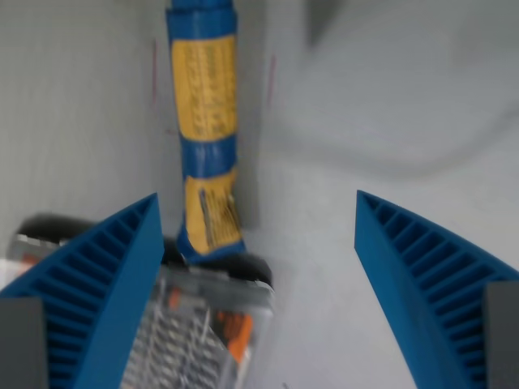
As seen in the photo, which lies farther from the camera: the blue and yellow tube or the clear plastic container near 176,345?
The clear plastic container
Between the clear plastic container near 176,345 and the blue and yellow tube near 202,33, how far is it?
Roughly 20.3 cm
